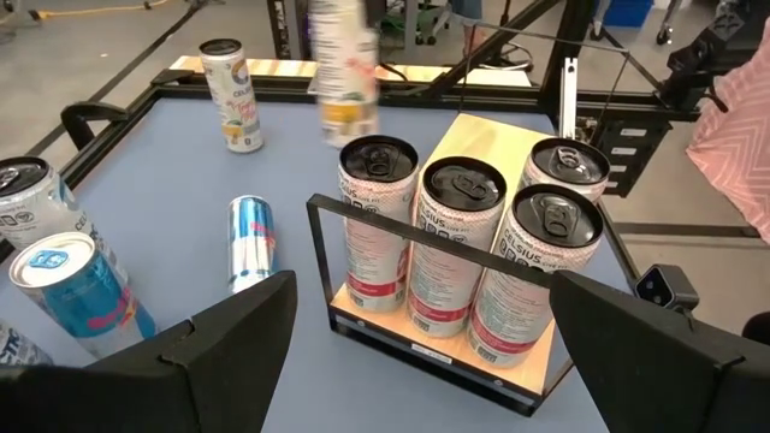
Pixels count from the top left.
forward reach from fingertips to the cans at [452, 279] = 15 cm
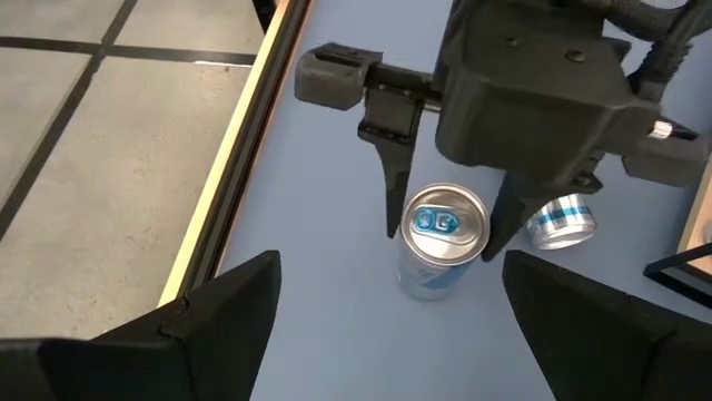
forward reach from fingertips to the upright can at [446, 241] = 10 cm
